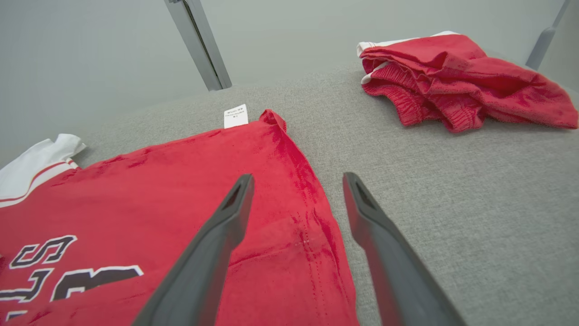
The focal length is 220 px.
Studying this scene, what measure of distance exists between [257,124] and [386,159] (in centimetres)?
13.2

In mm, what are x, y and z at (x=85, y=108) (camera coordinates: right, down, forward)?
(-639, -165, 679)

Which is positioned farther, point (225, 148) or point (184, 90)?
point (184, 90)

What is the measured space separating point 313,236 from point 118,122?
37.2 centimetres

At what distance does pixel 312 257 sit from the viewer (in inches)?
5.78

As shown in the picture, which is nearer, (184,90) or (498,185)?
(498,185)

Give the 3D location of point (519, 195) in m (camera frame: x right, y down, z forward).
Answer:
(0.169, 0.025, 0.156)

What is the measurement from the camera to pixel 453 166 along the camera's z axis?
0.181 metres

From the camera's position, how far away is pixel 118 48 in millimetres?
570

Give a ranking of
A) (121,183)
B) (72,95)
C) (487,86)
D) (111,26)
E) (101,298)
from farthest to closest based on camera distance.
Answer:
(72,95)
(111,26)
(121,183)
(487,86)
(101,298)

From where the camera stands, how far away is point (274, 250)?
152mm

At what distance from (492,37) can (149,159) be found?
90.4cm

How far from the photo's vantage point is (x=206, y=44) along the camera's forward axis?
58.6cm

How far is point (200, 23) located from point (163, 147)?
454 millimetres

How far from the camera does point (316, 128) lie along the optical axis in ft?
0.789

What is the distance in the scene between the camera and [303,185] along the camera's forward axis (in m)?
0.185

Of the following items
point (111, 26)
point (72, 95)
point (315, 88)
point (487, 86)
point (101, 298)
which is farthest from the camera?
point (72, 95)

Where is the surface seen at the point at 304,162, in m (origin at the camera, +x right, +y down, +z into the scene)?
(0.014, 0.001, 0.194)

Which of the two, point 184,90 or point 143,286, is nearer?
point 143,286

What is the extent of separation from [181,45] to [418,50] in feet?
1.930

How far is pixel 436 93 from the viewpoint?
0.581ft

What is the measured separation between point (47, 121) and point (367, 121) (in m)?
0.996

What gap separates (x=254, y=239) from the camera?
0.157 m
